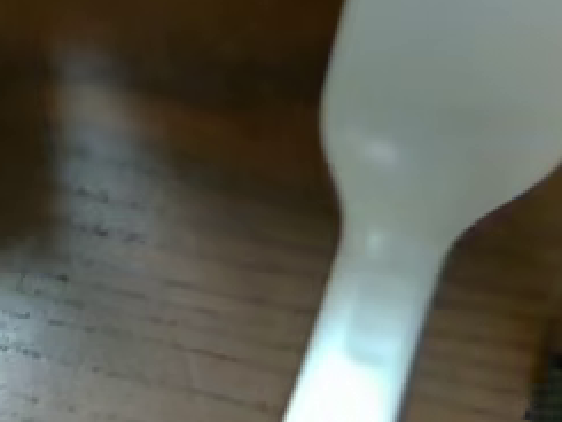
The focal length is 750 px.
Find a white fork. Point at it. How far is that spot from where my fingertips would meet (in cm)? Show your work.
Where the fingertips would meet: pixel (172, 405), depth ≈ 9.5 cm
White fork: pixel (480, 21), depth ≈ 7.0 cm
Ahead = object depth − fingertip depth = 7.0 − 9.5 = -2.5 cm
Right of the fingertips ≈ 2.9 cm
Down from the fingertips ≈ -4.5 cm
Distance = √(ahead² + right² + down²) = √((-2.5)² + 2.9² + (-4.5)²) = 5.9 cm
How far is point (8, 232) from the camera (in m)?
0.10
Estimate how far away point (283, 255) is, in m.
0.10
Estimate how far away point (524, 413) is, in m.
0.10
